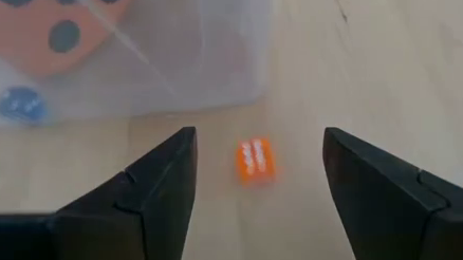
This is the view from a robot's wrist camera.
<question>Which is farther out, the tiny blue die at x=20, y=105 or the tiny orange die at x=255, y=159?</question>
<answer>the tiny blue die</answer>
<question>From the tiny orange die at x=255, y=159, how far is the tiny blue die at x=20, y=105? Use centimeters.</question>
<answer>12.6 cm</answer>
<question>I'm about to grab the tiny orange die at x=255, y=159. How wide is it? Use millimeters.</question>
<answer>16 mm</answer>
